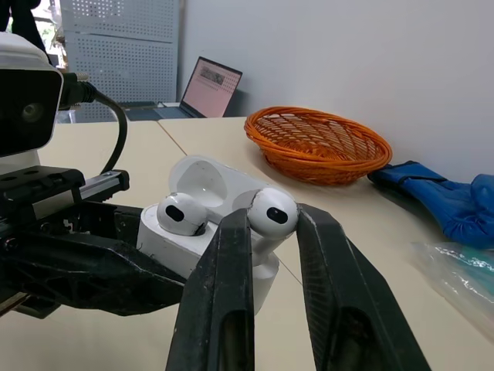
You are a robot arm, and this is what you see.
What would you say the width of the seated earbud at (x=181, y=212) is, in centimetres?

Around 2 cm

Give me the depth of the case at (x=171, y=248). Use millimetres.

Around 111 mm

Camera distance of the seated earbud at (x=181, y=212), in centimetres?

Around 12 cm

